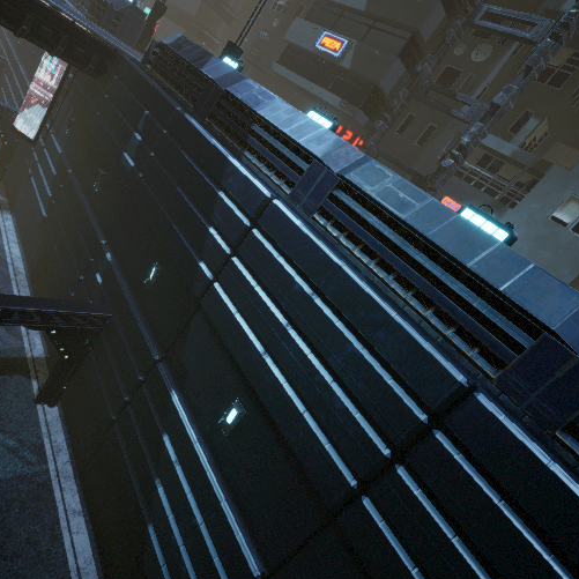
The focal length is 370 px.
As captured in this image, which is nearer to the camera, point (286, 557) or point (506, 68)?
point (286, 557)

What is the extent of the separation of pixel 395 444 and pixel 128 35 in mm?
23945

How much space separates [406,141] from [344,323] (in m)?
16.6

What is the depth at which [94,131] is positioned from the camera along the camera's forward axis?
15956 mm

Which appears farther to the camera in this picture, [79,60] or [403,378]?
[79,60]

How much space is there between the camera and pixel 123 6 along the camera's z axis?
18.4 metres

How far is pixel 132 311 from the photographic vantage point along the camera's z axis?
1220cm

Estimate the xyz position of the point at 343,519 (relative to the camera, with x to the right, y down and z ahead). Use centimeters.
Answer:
(97, 419, 727)

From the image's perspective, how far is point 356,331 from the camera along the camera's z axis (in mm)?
7567

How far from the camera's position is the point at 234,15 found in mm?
35627

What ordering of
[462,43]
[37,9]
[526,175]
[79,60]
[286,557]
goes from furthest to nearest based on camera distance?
[462,43]
[526,175]
[79,60]
[37,9]
[286,557]

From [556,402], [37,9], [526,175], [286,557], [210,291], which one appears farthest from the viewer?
[526,175]

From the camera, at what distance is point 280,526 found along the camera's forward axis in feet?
27.1

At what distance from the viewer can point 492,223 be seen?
821 centimetres

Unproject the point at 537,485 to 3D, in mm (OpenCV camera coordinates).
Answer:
(3485, 2735, 5693)

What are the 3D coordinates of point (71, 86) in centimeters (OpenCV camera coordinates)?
(-1183, -1102, 1849)

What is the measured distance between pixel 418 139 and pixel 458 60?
14.6ft

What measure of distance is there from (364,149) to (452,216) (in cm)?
1366

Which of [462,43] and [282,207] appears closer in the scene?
[282,207]

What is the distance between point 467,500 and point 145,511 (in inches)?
338

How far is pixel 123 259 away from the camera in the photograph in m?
13.4

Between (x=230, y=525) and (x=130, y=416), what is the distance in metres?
4.72

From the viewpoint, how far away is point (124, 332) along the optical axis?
12.5 m
